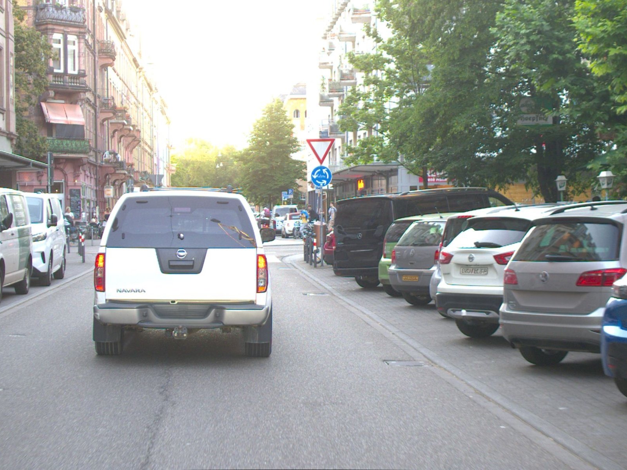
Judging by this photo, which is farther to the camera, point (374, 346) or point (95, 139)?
point (95, 139)

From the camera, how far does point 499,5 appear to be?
38.6 metres

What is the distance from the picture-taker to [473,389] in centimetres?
1241

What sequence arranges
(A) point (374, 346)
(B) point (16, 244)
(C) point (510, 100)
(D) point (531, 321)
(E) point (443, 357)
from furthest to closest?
(C) point (510, 100)
(B) point (16, 244)
(A) point (374, 346)
(E) point (443, 357)
(D) point (531, 321)

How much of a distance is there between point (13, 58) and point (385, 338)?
32878 mm

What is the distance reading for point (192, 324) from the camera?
42.6 feet

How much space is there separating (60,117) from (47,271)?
4573 cm

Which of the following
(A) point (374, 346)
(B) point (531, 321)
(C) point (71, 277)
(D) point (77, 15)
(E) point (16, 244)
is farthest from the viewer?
(D) point (77, 15)

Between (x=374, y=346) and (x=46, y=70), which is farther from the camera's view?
(x=46, y=70)

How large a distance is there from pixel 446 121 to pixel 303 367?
74.2ft

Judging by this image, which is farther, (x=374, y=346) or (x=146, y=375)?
(x=374, y=346)

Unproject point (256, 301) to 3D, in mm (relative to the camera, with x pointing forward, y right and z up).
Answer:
(13089, -553, -644)

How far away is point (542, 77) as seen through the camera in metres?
36.0

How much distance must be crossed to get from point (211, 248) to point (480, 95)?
23538 millimetres

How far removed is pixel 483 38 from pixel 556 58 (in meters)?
4.37

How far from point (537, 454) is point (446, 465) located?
0.70 m

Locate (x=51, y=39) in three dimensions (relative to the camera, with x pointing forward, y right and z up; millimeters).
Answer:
(64421, -12642, 9354)

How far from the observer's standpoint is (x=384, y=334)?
1748 cm

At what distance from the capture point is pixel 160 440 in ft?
30.1

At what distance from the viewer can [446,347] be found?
15.8 meters

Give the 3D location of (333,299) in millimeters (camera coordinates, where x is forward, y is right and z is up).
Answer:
(24714, 364, -1177)

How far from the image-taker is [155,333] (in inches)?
548

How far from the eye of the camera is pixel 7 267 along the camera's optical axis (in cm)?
2138
